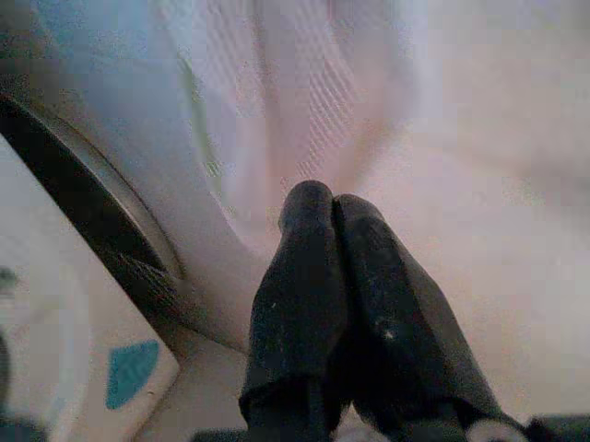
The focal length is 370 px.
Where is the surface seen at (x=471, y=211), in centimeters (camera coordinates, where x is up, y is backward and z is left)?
(0.3, -21.8, -10.3)

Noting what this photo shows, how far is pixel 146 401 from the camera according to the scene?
56.0cm

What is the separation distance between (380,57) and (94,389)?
502mm

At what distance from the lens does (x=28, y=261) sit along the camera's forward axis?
13.35 inches

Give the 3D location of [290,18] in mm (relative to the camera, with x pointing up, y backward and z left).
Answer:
(66, -126, 2)

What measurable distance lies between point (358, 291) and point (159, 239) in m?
0.490

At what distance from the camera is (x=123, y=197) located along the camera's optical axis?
469 millimetres

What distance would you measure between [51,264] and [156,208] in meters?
0.169

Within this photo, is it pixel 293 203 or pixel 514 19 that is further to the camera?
pixel 514 19

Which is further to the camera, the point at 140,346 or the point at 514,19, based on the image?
the point at 140,346

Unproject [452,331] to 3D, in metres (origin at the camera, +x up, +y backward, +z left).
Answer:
(-0.019, -0.061, -0.026)

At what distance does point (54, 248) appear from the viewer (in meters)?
0.352

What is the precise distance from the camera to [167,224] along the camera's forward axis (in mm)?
520

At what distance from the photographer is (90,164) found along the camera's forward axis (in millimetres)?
437

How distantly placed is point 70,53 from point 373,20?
35.1 cm

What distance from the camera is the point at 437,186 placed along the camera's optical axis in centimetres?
21.9

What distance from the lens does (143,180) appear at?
474 mm

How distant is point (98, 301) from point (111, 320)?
38 mm

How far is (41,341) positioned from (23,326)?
29mm

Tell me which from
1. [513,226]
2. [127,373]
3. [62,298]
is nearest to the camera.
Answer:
[513,226]

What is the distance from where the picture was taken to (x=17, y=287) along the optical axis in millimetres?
343

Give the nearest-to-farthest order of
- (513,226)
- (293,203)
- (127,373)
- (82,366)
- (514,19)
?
1. (293,203)
2. (514,19)
3. (513,226)
4. (82,366)
5. (127,373)

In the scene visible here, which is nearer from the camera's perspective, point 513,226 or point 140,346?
point 513,226
